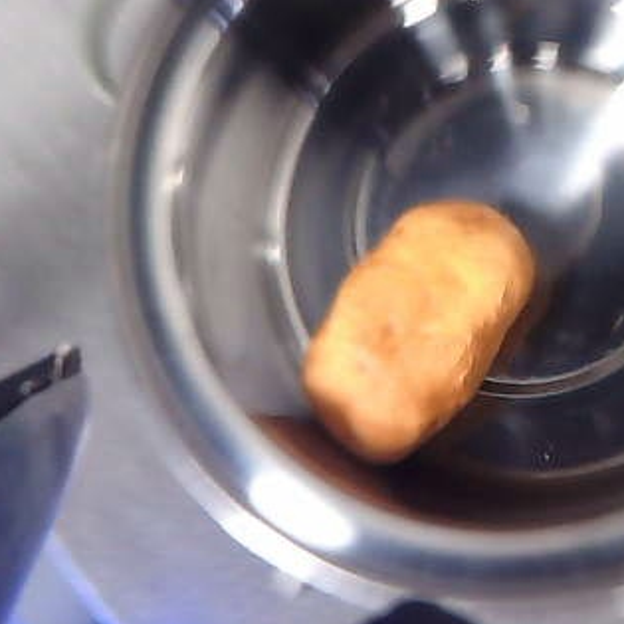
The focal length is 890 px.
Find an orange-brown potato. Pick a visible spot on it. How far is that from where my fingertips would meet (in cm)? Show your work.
Where the fingertips would meet: at (403, 371), depth: about 13.4 cm
Orange-brown potato: at (418, 327), depth: about 27.8 cm
Ahead = object depth - fingertip depth = 27.8 - 13.4 = 14.4 cm
Right of the fingertips: about 0.5 cm
Down from the fingertips: about 1.4 cm
Distance = sqrt(ahead^2 + right^2 + down^2) = sqrt(14.4^2 + 0.5^2 + 1.4^2) = 14.5 cm
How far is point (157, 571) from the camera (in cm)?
39.2
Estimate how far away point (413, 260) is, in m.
0.286
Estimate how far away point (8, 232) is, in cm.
44.5
